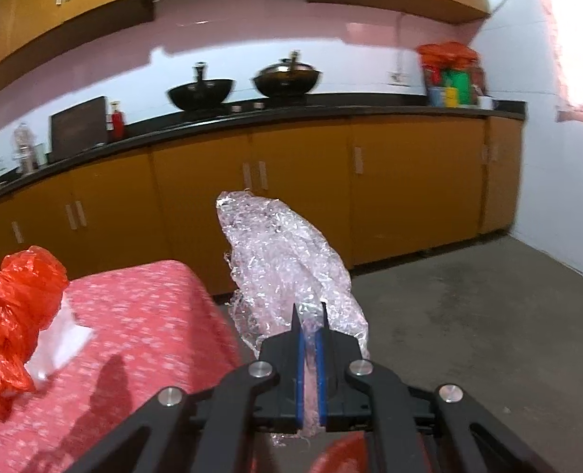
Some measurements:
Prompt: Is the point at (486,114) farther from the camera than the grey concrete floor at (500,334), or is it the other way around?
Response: Looks like the point at (486,114).

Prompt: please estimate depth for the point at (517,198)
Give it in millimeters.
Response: Close to 1396 millimeters.

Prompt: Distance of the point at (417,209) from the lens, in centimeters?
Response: Depth: 127.2 centimeters.

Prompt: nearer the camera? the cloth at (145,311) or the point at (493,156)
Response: The cloth at (145,311) is closest.

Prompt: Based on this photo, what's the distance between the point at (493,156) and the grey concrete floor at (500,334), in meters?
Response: It's about 0.954 meters.

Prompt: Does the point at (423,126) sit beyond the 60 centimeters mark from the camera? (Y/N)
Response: Y

